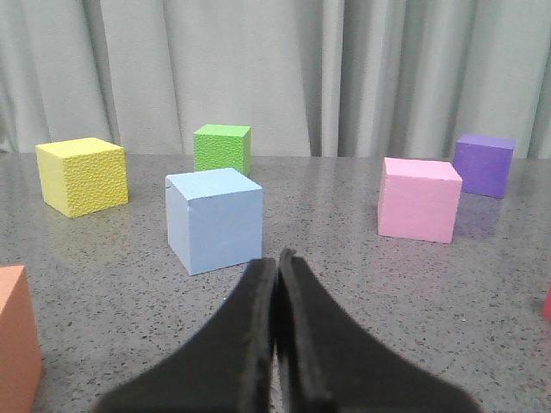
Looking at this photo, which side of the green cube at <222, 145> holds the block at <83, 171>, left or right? left
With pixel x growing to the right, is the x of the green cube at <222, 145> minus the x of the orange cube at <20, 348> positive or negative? positive
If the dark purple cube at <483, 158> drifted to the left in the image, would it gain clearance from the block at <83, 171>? no
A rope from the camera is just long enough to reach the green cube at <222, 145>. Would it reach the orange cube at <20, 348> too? yes
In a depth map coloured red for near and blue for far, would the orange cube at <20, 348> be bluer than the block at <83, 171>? no
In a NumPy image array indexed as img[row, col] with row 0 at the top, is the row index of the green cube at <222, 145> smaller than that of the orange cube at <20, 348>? yes
